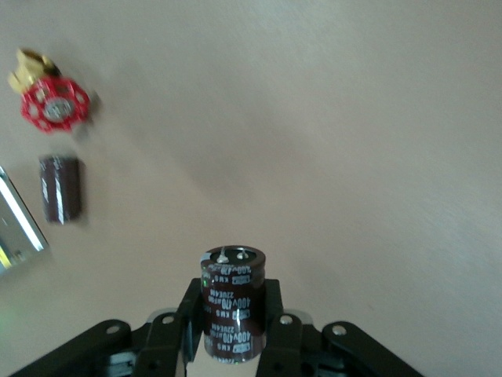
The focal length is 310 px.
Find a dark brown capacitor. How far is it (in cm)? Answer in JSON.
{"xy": [233, 315], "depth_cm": 13.1}
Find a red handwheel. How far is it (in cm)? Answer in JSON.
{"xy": [55, 104], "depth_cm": 24.6}
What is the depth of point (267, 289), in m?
0.146
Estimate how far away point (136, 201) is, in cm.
28.8
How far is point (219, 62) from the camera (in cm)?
23.6
